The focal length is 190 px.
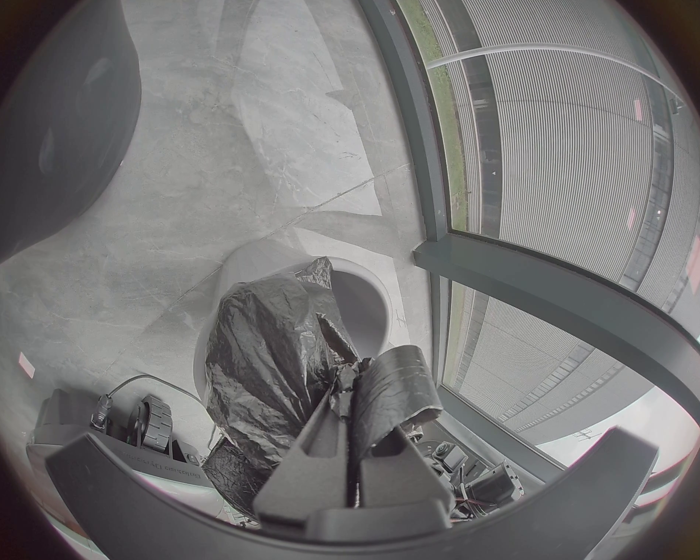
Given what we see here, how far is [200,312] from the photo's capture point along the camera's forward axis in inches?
12.11

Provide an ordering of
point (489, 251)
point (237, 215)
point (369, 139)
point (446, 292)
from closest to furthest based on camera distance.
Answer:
point (237, 215) → point (369, 139) → point (489, 251) → point (446, 292)

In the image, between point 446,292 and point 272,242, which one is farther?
point 446,292

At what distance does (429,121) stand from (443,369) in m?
1.520

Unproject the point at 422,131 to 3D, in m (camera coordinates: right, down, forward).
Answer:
(0.188, -0.385, 0.403)

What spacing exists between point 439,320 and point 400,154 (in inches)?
28.59

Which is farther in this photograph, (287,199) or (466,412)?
(466,412)

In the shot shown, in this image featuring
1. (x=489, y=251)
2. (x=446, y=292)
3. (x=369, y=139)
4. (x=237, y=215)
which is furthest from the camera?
(x=446, y=292)

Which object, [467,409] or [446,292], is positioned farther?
[467,409]

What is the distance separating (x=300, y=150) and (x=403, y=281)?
493 millimetres

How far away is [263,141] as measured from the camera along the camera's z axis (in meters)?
0.271

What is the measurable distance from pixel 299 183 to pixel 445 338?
1.055 meters

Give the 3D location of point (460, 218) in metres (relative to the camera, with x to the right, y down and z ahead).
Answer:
(0.366, -0.203, 0.563)

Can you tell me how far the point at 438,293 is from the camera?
2.466 ft

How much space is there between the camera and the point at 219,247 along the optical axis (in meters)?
0.296

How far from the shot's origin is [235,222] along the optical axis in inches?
11.76

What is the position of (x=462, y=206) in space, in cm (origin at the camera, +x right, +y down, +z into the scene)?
(35.6, -23.4, 53.1)

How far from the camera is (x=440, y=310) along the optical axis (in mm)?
809

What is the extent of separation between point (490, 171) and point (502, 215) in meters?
0.138

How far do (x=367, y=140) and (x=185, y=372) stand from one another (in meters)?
0.664

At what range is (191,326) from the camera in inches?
11.94

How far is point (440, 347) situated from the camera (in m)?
1.021

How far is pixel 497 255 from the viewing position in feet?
1.510
